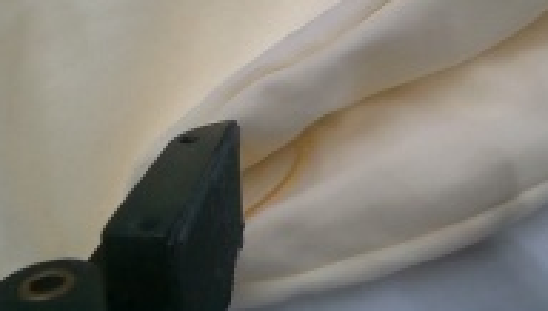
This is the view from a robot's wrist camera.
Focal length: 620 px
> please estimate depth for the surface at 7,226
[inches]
I'd say 6.2 inches.
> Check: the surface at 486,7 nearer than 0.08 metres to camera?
nope
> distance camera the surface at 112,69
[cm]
It's roughly 17.0 centimetres from the lens.
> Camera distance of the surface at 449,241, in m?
Roughly 0.126 metres from the viewpoint.
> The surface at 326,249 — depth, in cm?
Approximately 12.5 centimetres.
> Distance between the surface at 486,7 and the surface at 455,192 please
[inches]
Close to 1.5 inches.
